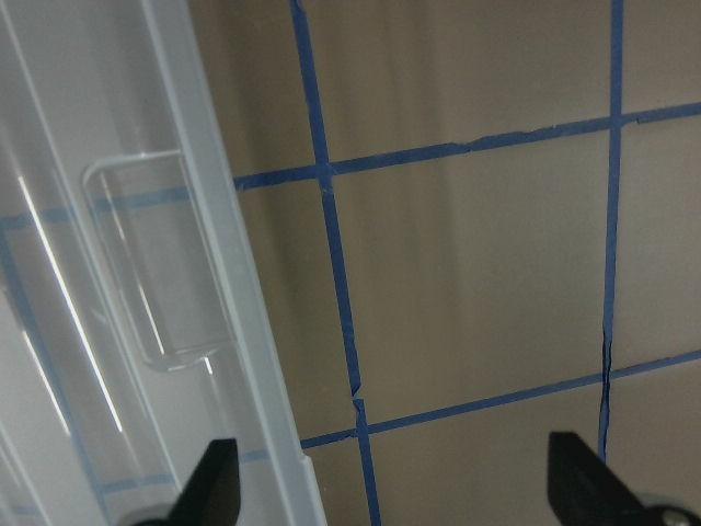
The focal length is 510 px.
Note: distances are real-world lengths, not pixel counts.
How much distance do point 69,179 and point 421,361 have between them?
0.312m

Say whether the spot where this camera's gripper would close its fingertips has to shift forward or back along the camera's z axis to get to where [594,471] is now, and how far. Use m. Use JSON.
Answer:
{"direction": "back", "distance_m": 0.039}

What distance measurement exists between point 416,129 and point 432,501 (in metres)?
0.359

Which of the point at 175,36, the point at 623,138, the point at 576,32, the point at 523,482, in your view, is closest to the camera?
the point at 175,36

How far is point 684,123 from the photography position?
1.376 ft

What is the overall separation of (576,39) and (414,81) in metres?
0.129

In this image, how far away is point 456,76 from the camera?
37.8 centimetres

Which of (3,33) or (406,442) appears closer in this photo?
(3,33)

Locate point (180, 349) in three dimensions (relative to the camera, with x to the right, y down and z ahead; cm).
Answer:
(-13.9, 6.9, 41.1)

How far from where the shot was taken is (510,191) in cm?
41.4

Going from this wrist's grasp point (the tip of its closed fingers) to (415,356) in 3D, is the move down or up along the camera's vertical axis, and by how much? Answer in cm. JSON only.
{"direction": "down", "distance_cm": 2.5}

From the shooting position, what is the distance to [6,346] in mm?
387

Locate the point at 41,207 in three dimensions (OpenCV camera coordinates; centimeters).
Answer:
(-22.1, -3.9, 36.0)

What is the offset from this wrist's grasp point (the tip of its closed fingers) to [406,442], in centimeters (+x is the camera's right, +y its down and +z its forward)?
(3.9, 11.0, 31.7)

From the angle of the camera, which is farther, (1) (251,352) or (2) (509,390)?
(2) (509,390)

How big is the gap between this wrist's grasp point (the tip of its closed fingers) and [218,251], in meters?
0.094

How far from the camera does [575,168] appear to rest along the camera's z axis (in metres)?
0.416

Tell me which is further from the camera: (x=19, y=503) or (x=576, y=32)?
(x=19, y=503)

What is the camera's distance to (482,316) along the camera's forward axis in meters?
0.447

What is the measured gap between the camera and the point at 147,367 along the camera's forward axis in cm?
41.1

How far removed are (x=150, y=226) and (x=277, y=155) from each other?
4.24 inches

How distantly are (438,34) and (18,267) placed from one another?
0.349 m

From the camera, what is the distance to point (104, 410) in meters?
0.417

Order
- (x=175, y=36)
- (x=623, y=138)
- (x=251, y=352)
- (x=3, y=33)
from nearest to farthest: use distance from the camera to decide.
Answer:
(x=175, y=36), (x=251, y=352), (x=3, y=33), (x=623, y=138)

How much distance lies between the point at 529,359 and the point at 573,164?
0.586ft

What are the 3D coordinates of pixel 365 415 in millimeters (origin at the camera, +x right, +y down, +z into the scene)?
(11, 138, 460)

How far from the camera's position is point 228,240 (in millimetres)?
191
